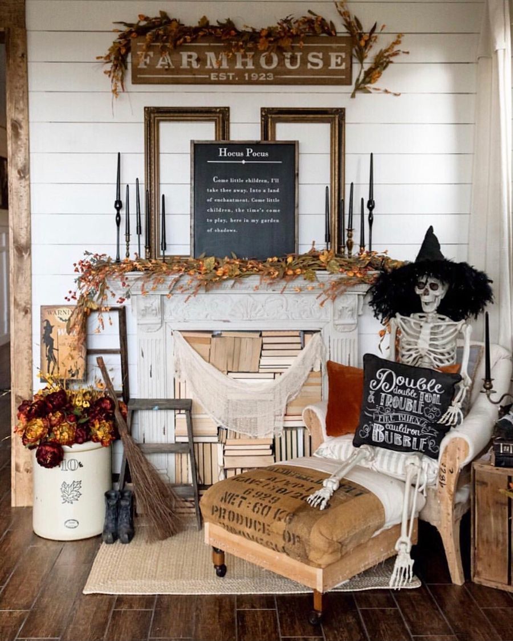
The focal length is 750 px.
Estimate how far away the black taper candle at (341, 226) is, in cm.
395.5
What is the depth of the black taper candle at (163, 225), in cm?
385.9
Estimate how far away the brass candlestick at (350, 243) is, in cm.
387.1
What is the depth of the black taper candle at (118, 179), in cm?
385.4
